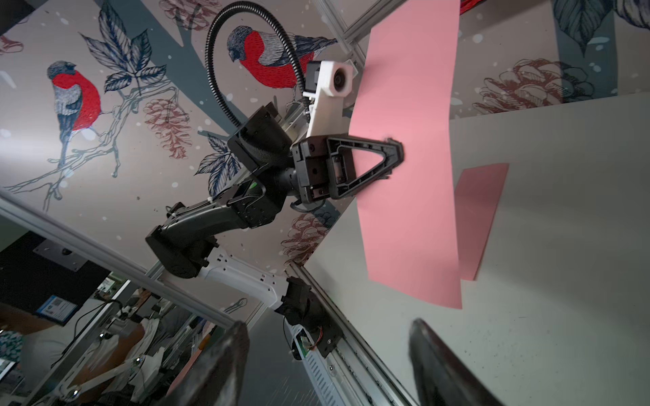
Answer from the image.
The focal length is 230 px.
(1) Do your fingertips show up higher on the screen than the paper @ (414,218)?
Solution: no
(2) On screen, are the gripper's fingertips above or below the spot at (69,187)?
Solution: below
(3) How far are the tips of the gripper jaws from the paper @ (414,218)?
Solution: roughly 14.6cm
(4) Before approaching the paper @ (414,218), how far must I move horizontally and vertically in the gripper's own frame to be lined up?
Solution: right 8.0cm, then down 2.0cm
